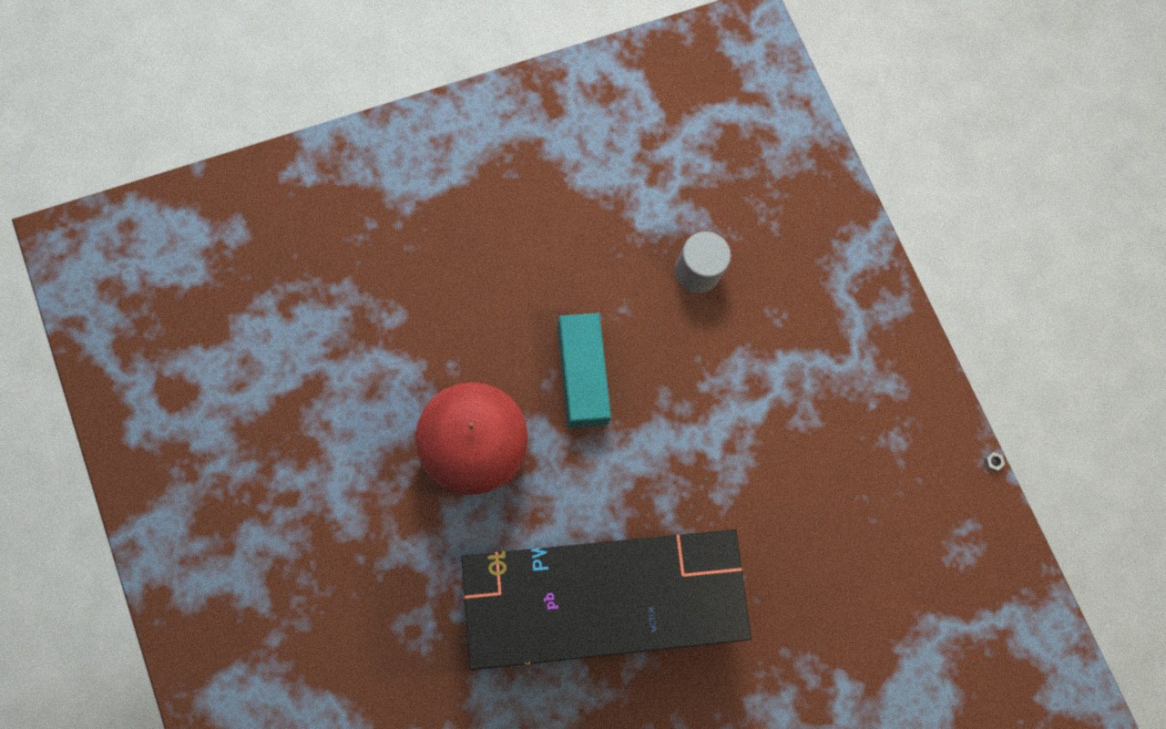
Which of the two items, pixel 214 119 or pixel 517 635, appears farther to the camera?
pixel 214 119

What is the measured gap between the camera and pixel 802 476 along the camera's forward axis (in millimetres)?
865

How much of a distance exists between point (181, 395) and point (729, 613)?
0.435 metres

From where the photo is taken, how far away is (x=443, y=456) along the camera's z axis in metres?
0.776

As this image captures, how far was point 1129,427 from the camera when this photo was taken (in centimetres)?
167.0

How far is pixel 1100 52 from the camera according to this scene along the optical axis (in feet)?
6.033

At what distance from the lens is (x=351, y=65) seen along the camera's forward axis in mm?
1710

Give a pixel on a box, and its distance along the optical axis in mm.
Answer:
[604,599], 757 mm

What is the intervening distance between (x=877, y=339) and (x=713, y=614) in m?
0.280

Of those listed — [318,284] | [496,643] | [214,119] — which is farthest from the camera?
[214,119]

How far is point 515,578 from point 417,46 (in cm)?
118.3

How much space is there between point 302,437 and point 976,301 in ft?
3.921

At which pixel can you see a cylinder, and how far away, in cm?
[702, 261], 86.1 cm

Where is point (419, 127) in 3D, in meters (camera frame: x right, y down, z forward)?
(-0.134, -0.195, 0.913)

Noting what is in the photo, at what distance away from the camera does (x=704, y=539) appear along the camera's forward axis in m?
0.774

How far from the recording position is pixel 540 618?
750mm

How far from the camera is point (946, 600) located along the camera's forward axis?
2.788ft

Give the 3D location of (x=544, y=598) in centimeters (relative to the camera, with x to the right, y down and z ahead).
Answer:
(-2.6, 15.8, 75.4)

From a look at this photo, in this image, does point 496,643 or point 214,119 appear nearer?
point 496,643
